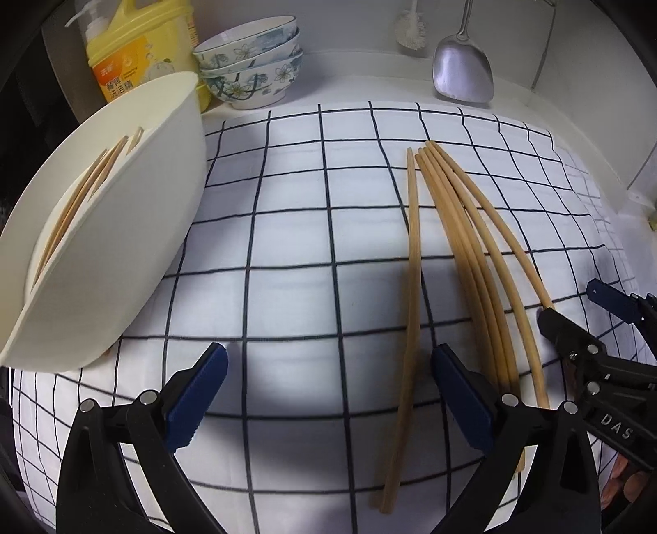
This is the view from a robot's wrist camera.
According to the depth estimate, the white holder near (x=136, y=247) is 9.3 centimetres from the camera.
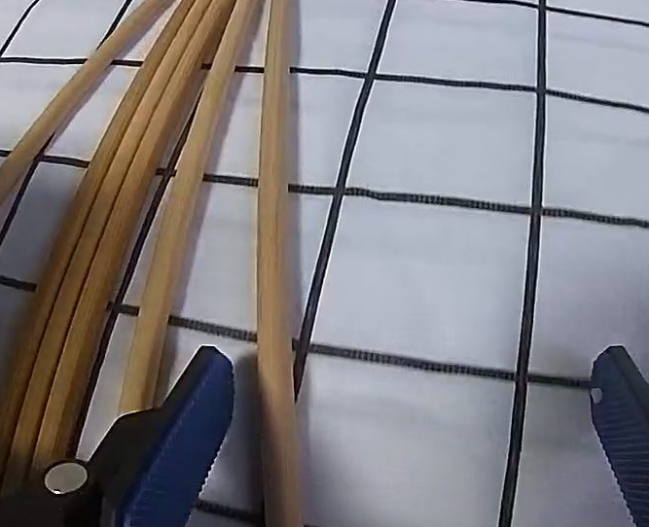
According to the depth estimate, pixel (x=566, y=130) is 14.2 centimetres from the camera.
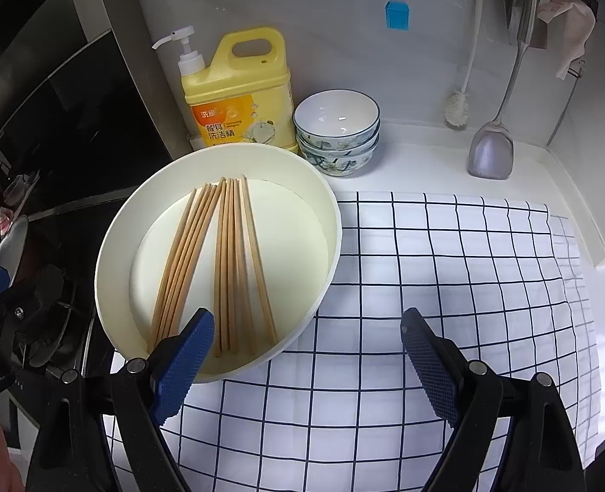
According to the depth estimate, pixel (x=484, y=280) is 27.0 centimetres from the camera.
